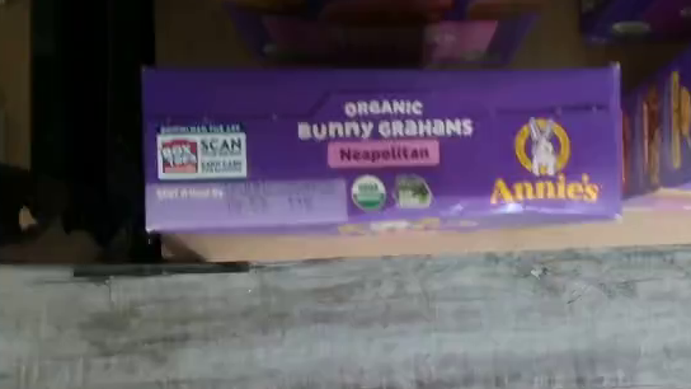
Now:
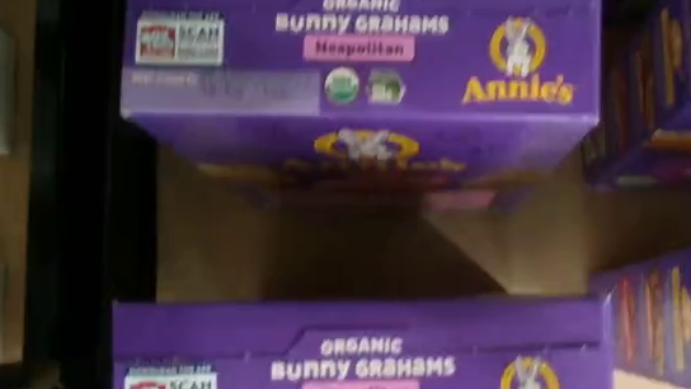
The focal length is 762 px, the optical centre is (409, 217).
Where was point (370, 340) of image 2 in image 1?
[391, 102]
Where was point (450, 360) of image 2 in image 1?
[468, 122]
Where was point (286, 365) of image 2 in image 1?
[312, 126]
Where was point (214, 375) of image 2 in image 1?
[243, 134]
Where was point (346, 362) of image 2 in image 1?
[369, 124]
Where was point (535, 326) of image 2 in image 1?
[549, 90]
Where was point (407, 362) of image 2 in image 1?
[427, 123]
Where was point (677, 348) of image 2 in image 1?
[674, 148]
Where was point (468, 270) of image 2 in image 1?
hidden
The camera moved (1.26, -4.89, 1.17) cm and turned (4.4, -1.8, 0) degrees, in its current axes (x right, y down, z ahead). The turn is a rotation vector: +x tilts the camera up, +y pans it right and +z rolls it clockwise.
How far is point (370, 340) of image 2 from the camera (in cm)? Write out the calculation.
Same point in image 1: (391, 102)
Lens distortion: small
Corrected for the turn = (391, 102) rotated by (-4.4, 1.8, 0) degrees = (415, 161)
Shift in y = 161 - 340 = -179 px
Pixels from centre = 161 - 217 = -56 px
Depth = (focal length * move down - pixels from centre * move ahead) / shift = (762 * (-4.89) - (-56) * 1.17) / (-179) = (-3726.18 - (-65.52)) / (-179) = -3660.66 / (-179) = 20.5 cm
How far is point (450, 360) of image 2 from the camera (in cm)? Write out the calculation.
Same point in image 1: (468, 122)
Lens distortion: small
Corrected for the turn = (468, 122) rotated by (-4.4, 1.8, 0) degrees = (492, 181)
Shift in y = 181 - 360 = -179 px
Pixels from centre = 181 - 217 = -36 px
Depth = (focal length * move down - pixels from centre * move ahead) / shift = (762 * (-4.89) - (-36) * 1.17) / (-179) = (-3726.18 - (-42.12)) / (-179) = -3684.06 / (-179) = 20.6 cm
